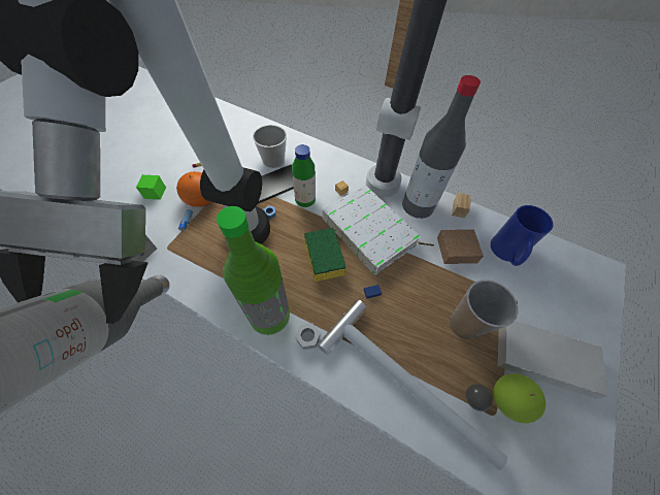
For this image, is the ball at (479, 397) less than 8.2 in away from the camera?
no
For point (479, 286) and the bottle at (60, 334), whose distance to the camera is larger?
Point (479, 286) is the more distant one.
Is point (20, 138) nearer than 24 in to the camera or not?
no
